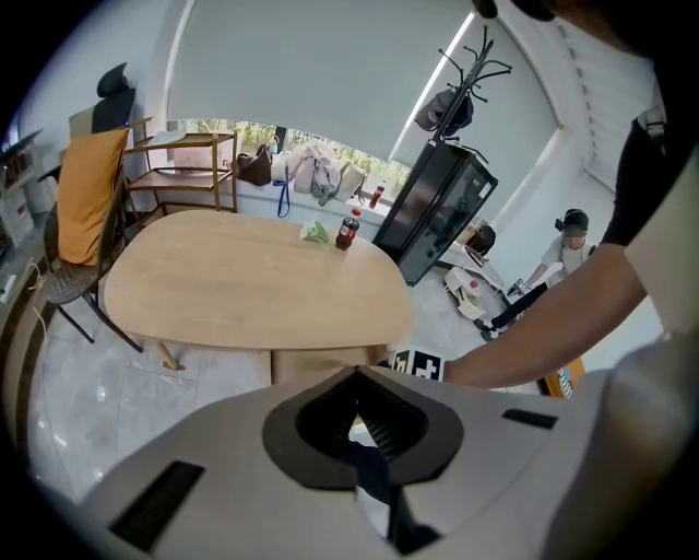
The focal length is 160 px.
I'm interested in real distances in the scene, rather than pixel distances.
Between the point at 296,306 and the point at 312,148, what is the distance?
41.95 inches

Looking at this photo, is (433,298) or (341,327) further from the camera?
(433,298)

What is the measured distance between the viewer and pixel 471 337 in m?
1.335

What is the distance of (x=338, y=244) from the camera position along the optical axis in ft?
2.008

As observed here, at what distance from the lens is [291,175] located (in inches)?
38.42

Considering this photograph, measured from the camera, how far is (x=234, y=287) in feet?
1.182

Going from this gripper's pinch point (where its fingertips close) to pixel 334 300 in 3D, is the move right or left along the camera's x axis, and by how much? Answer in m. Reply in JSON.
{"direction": "left", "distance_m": 0.057}

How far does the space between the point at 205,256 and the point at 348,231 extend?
45.6 cm

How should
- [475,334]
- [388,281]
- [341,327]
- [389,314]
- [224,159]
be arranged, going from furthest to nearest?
1. [475,334]
2. [224,159]
3. [388,281]
4. [389,314]
5. [341,327]

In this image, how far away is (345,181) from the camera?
1.040 metres

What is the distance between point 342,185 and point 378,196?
341 millimetres

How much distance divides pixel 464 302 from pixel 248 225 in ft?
5.802

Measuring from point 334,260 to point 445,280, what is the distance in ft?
5.551

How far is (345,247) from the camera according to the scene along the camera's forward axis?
2.049 feet

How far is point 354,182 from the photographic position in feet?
3.467

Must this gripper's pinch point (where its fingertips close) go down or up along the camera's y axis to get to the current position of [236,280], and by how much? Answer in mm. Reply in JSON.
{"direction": "up", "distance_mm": 56}

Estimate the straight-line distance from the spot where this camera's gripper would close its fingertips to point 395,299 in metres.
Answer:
0.473

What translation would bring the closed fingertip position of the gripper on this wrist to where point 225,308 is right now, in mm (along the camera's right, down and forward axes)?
(-295, 9, 208)

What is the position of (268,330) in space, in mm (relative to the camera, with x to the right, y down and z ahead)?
(-185, 108, 331)

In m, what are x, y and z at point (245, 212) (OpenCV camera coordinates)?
(-0.789, -0.507, 1.039)

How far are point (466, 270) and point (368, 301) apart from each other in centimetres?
231.3

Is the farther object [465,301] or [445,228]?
[465,301]

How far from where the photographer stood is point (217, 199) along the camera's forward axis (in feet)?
2.169

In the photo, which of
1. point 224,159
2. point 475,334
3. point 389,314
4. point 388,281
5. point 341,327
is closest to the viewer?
point 341,327

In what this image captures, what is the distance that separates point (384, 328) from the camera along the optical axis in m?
0.456

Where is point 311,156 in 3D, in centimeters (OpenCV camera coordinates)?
(-25.8, -79.4, 88.9)

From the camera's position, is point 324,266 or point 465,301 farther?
point 465,301
